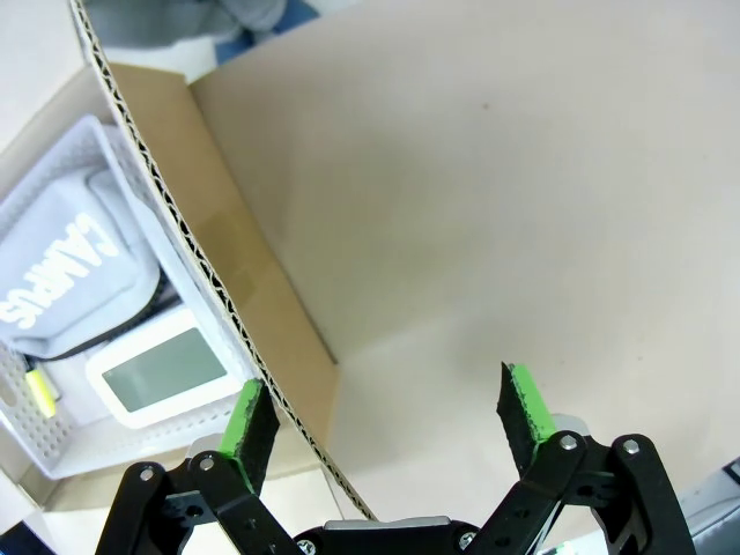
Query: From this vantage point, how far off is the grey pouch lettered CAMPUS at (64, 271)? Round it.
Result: 23 cm.
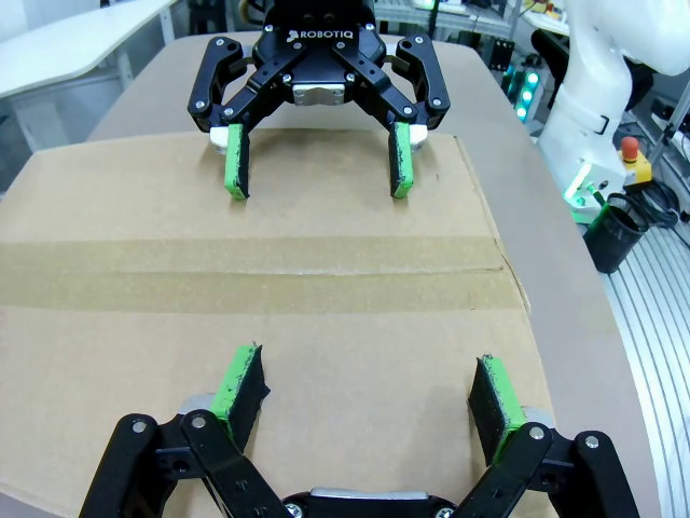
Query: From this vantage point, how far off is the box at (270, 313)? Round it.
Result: 17 cm.
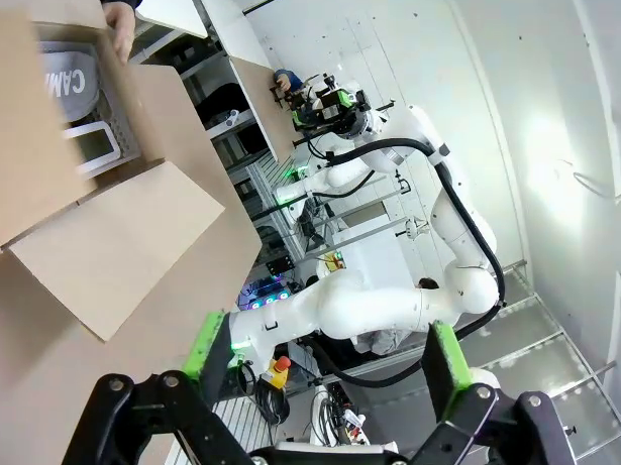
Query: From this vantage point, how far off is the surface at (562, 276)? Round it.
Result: 243 cm.
